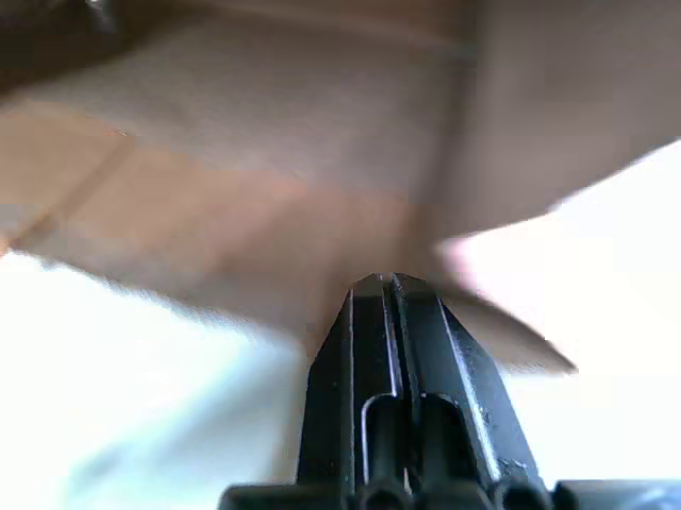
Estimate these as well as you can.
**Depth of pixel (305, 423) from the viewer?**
6.3 centimeters

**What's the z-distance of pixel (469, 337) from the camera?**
7.3 centimeters

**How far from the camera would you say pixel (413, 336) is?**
7.0 centimeters

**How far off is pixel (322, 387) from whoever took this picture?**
6.5 centimeters

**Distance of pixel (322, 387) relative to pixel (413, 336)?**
1.7 centimeters

